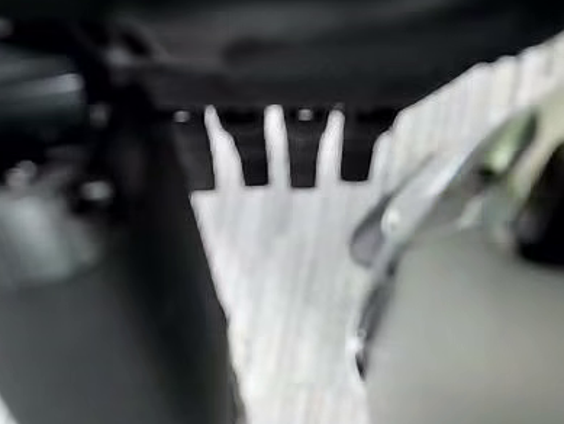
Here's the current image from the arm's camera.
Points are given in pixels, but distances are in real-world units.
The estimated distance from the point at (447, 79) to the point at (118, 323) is 3.0 in.
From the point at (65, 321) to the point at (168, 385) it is 1.0 in.
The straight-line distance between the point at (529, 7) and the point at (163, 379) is 3.5 in.
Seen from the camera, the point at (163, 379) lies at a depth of 3.3 in.
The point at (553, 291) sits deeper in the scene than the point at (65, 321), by 2.7 in.
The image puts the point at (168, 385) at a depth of 3.3 in.
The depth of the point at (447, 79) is 3.4 in.
